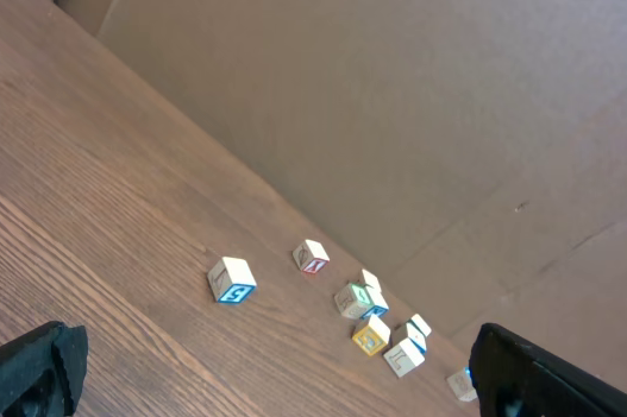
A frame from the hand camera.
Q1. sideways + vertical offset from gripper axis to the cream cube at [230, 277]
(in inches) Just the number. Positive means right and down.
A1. [-1.2, 5.3]

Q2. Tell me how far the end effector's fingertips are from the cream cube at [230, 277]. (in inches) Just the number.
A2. 10.0

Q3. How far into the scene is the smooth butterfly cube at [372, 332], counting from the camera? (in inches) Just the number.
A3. 17.5

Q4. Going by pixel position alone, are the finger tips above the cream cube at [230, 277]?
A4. no

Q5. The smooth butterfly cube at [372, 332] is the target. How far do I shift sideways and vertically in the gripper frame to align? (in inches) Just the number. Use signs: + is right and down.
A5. [4.9, 9.9]

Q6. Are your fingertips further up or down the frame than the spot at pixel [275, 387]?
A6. up

